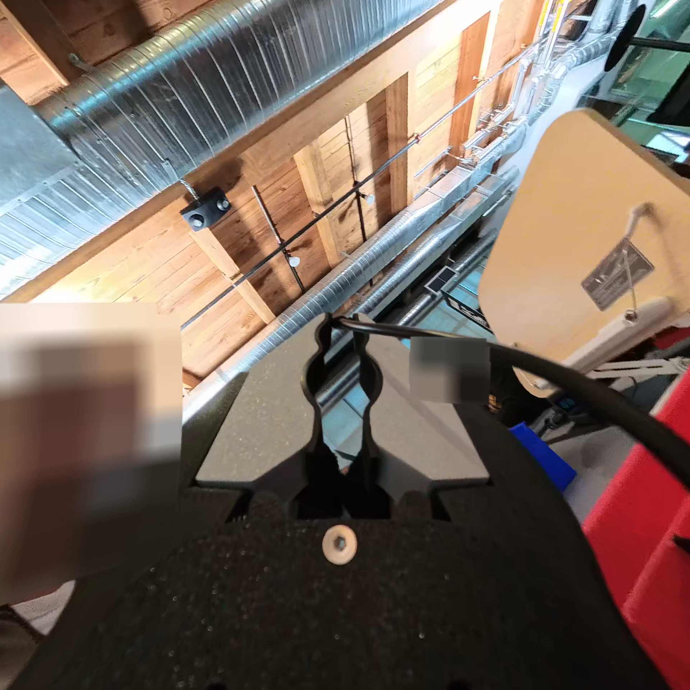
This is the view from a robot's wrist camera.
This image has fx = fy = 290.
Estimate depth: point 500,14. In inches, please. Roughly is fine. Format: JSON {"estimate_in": 135}
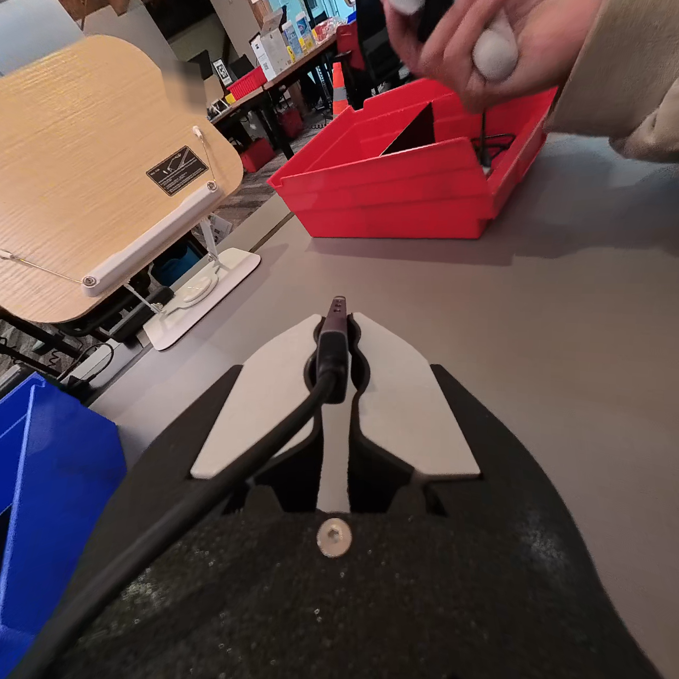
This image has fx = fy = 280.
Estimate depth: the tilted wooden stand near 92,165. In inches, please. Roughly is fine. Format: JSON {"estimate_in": 14}
